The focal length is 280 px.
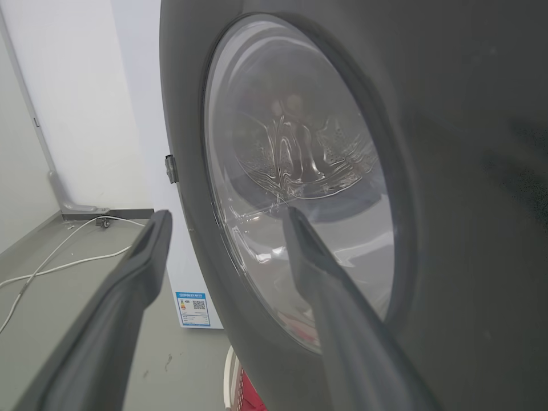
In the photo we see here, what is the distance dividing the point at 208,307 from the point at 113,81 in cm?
86.2

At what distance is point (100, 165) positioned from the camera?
1.083 metres

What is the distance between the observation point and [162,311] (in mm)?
751

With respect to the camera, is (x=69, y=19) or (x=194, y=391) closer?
(x=194, y=391)

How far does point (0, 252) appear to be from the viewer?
858 millimetres

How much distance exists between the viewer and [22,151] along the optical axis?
0.938 meters

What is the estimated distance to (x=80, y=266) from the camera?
918 mm

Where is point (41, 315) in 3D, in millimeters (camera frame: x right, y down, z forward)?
(-669, 323, 729)

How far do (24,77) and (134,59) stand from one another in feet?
3.050

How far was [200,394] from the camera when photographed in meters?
0.563

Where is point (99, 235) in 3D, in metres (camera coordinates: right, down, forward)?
(-0.728, 0.127, 1.094)

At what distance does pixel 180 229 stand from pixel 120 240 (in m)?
0.694

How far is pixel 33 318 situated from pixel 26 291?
0.494 ft

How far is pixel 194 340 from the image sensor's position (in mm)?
671

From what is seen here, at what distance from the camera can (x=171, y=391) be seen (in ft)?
1.854

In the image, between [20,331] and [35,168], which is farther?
[35,168]

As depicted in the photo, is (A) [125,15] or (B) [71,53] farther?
(B) [71,53]

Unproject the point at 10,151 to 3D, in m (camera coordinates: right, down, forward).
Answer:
(-0.957, -0.196, 0.886)

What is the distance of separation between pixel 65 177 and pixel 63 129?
0.705 feet

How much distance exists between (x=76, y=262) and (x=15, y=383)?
45.1cm

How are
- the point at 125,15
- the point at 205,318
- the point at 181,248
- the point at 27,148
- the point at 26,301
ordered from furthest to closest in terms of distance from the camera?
the point at 27,148
the point at 26,301
the point at 205,318
the point at 181,248
the point at 125,15

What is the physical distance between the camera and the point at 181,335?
0.685m

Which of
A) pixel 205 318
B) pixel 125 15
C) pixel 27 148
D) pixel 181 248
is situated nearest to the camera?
pixel 125 15
